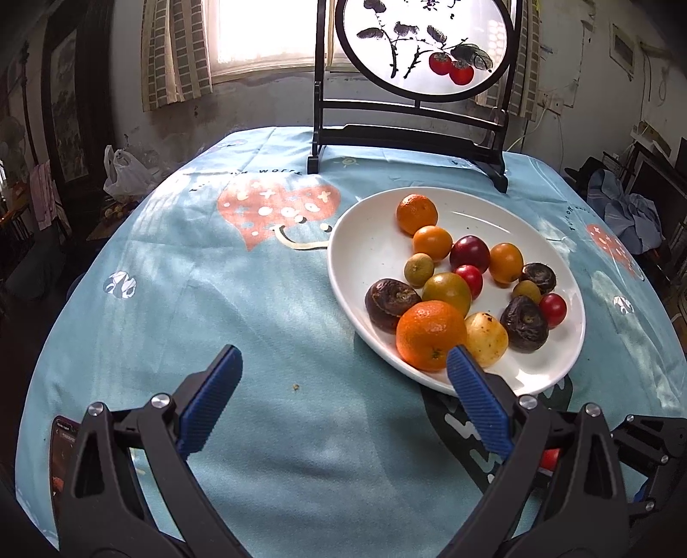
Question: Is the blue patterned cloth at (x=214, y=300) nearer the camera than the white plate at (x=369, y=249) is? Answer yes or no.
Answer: yes

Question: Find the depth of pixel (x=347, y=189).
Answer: Pixel (x=347, y=189) lies at roughly 33.9 cm from the camera.

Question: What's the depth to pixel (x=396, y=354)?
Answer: The distance from the camera to pixel (x=396, y=354) is 16.0 cm.

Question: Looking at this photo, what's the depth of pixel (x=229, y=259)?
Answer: The camera sees pixel (x=229, y=259) at a depth of 24.0 cm.

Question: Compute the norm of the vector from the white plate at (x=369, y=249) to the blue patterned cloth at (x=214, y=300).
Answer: The vector from the white plate at (x=369, y=249) to the blue patterned cloth at (x=214, y=300) has a length of 14.9 cm.

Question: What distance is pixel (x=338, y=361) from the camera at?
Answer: Pixel (x=338, y=361) appears at a camera distance of 17.8 cm.

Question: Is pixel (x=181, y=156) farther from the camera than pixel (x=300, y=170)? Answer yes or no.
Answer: yes

